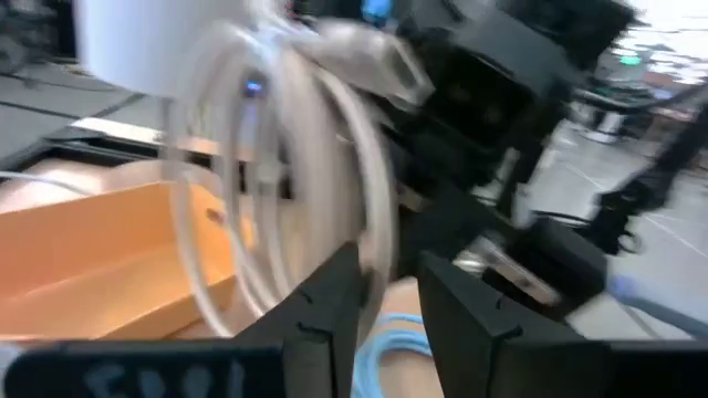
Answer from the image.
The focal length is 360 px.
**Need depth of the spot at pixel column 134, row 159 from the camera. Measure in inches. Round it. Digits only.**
21

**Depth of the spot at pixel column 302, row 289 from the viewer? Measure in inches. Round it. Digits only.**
3

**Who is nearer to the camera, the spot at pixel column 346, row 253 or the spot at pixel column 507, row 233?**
spot at pixel column 346, row 253

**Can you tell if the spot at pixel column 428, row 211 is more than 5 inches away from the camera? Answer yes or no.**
Yes

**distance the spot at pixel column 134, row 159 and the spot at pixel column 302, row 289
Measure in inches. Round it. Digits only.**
22

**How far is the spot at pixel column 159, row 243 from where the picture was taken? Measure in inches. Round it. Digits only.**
16

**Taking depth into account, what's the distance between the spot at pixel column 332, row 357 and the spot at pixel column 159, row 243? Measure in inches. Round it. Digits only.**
16

